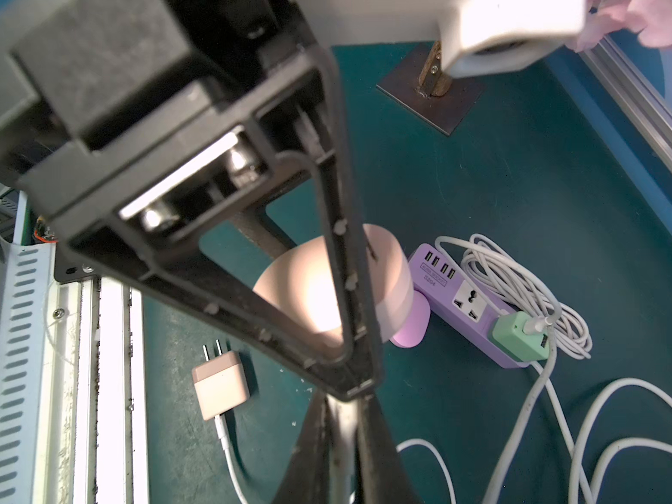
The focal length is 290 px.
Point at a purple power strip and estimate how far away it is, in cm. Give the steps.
Location: (461, 307)
Edges: (454, 328), (480, 296)
Span in pixels = √((480 − 454)² + (328 − 296)²) = 41 px
True span ≈ 4.6 cm
Distance from the camera = focal length × true span ÷ span in pixels = 290 × 4.6 ÷ 41 = 32.5 cm
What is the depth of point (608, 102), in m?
0.49
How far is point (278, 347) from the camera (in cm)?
8.3
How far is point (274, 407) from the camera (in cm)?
29.4
